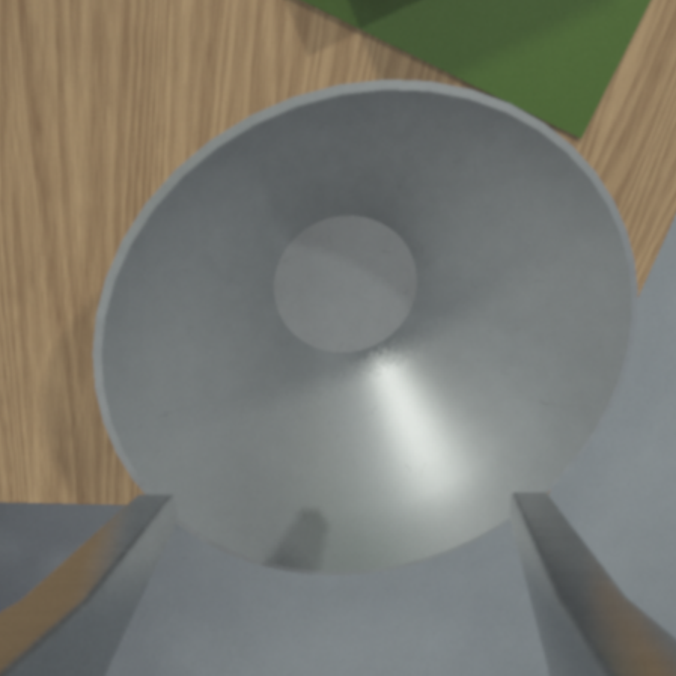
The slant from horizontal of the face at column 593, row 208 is 71°.
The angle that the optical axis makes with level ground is 63°.
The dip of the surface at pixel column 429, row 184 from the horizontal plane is 54°.
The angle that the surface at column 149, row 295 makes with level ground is 62°.
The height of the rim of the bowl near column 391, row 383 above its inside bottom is 6.8 cm.
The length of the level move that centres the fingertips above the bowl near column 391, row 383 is 2.0 cm.
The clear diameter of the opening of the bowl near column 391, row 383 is 13.7 cm.
